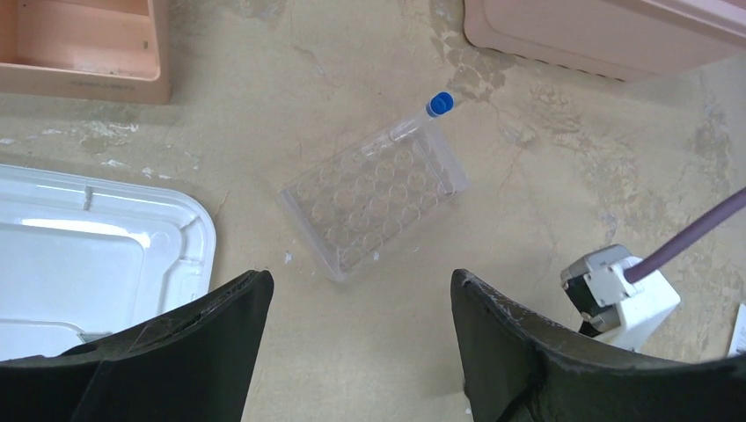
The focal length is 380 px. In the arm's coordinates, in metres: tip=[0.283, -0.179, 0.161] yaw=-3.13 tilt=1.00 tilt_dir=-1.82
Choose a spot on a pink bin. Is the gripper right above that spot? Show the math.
Pink bin: at (628, 40)
Spot straight below the gripper: (292, 269)
Gap right in the picture ≈ 0.265 m
Gap up in the picture ≈ 0.196 m
Picture right, in the arm's axes = (cos(yaw), sin(yaw)) = (cos(-3.13), sin(-3.13)) = (-1.000, -0.012)
Picture up, in the arm's axes = (-sin(yaw), cos(yaw)) = (0.012, -1.000)
Move = gap right × picture right + gap up × picture up = 0.265 × (-1.000, -0.012) + 0.196 × (0.012, -1.000) = (-0.263, -0.199) m
Target = tip + move = (0.283, -0.179) + (-0.263, -0.199) = (0.020, -0.378) m
Distance to move = √((-0.263)² + (-0.199)²) = 0.330 m
Lined up (within 0.02 m)? 0.330 ≥ 0.02, so no
